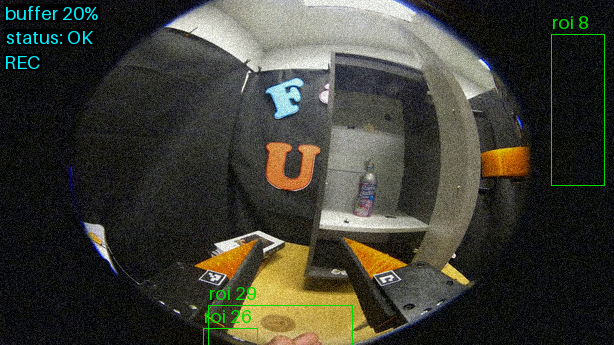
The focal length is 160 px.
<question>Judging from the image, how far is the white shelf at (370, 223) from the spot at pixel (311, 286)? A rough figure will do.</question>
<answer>Roughly 352 mm</answer>
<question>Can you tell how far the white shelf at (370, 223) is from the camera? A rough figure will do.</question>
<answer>Roughly 384 mm</answer>
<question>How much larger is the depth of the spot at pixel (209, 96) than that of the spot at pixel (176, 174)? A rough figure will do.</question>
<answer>Roughly 81 mm</answer>
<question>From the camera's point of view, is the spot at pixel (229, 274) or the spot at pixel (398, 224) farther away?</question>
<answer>The spot at pixel (398, 224)</answer>
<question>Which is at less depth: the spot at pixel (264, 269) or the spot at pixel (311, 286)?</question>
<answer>The spot at pixel (311, 286)</answer>
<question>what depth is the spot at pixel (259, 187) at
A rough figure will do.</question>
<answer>Roughly 840 mm</answer>
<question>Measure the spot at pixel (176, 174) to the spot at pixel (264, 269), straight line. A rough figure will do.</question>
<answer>Roughly 609 mm</answer>
